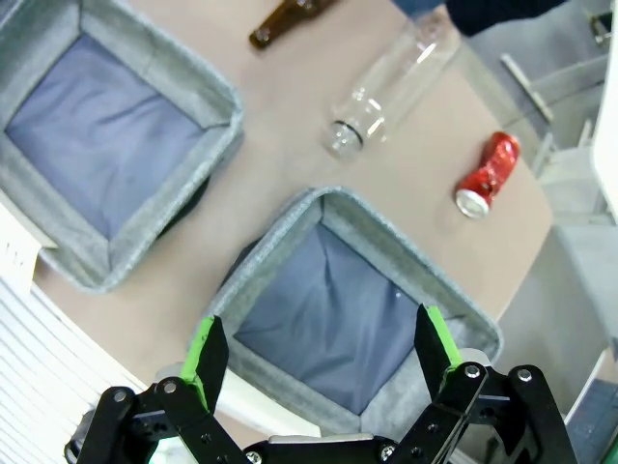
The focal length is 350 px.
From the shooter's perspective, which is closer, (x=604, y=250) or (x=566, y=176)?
(x=566, y=176)

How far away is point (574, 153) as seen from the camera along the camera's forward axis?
144.9cm

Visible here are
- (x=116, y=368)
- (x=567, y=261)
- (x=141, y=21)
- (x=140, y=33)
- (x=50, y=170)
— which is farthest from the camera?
(x=567, y=261)

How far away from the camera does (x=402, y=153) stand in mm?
430

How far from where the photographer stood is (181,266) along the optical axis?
1.199 ft

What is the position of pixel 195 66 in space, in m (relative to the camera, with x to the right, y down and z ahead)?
(-0.098, -0.149, 0.267)

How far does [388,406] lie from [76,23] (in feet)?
2.014

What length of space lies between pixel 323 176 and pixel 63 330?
358mm

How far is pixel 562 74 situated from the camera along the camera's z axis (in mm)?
1406

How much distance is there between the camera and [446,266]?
45.3cm

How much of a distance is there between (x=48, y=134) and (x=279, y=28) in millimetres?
293

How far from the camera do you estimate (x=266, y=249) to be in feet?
0.946

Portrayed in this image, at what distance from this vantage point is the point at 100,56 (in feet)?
1.060

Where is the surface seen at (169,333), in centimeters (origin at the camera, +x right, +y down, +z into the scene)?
(-15.6, 10.4, 36.4)

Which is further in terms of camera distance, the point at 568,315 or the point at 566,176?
the point at 568,315

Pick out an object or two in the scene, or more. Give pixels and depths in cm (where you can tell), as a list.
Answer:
- clear plastic bottle (386, 87)
- shiny red dented can (488, 174): 42.3 cm
- CAN basket (340, 314): 40.8 cm

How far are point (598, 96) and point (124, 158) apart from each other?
6.872 ft

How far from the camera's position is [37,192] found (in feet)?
1.008
